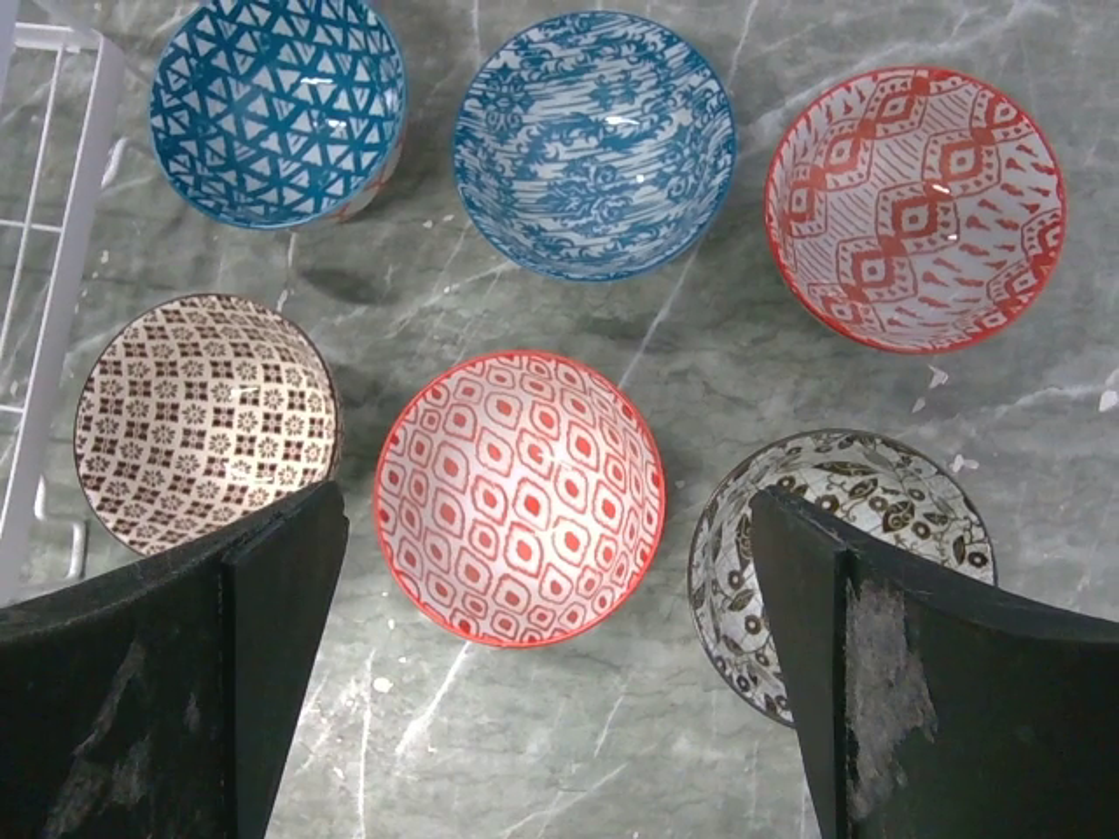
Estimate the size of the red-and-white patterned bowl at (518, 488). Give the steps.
Physical span: about 11.7 cm
Edge pixels: (416, 603), (624, 395)
Apparent span = sqrt((624 - 416)^2 + (603 - 395)^2) = 294 px
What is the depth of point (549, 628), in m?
0.274
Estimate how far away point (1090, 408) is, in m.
0.316
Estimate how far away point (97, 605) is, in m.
0.077
